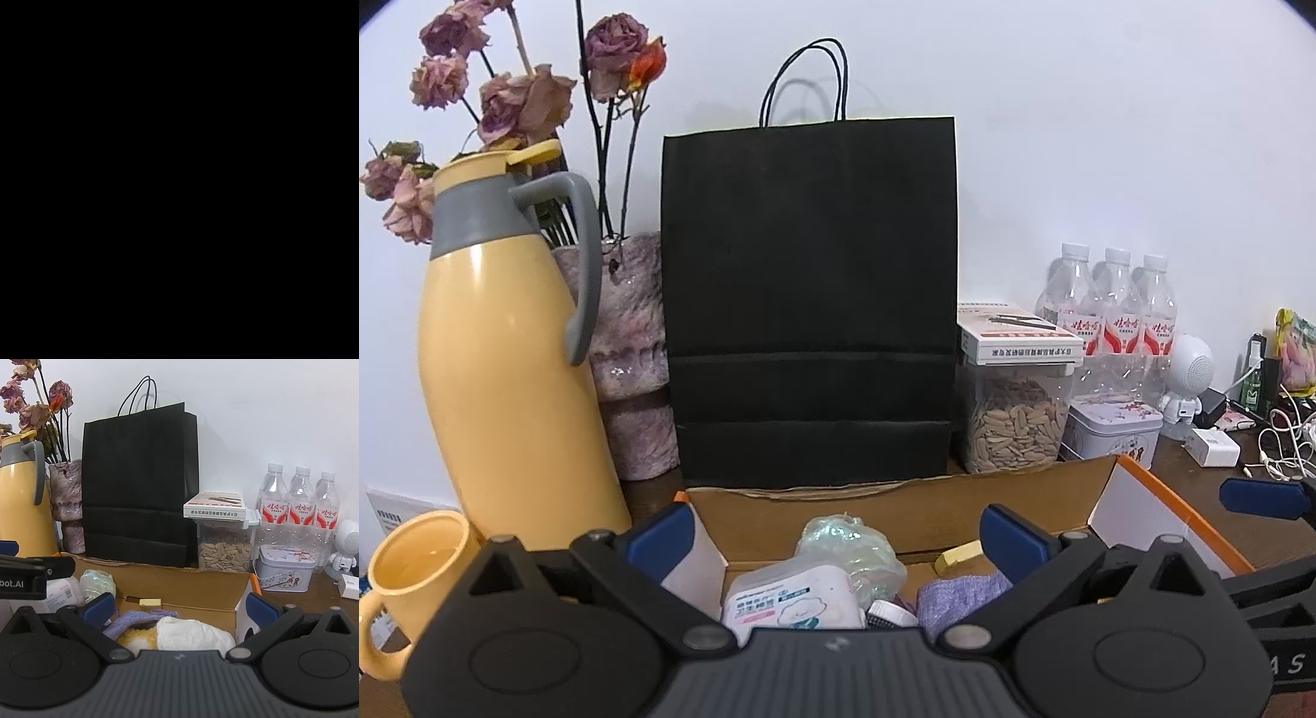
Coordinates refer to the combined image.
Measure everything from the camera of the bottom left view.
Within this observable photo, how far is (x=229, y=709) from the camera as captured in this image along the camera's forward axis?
33 mm

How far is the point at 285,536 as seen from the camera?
1.277 feet

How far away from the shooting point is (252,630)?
7.52 inches

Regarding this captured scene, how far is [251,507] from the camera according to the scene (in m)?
0.441

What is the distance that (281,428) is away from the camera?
0.365 meters

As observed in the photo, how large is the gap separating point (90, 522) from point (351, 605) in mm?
577

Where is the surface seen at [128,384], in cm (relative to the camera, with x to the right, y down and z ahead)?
(-13.4, -40.4, 41.7)

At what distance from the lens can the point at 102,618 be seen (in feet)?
0.341

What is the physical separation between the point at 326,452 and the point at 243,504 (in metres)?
0.267

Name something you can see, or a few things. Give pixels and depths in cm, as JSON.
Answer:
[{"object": "white wad", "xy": [196, 631], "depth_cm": 17.9}, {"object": "small yellow block", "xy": [150, 602], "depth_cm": 28.4}]

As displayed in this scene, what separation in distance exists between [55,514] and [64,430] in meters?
0.277

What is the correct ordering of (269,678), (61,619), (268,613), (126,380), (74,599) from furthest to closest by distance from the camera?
(126,380) > (74,599) > (268,613) > (61,619) > (269,678)

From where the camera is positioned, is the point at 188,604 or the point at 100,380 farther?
the point at 100,380

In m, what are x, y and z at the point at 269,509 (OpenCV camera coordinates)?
(0.178, -0.058, 0.380)

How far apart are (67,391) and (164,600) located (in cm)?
44.6

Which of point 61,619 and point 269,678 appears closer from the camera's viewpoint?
point 269,678

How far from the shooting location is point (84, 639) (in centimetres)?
6.0

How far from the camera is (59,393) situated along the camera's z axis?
0.281m
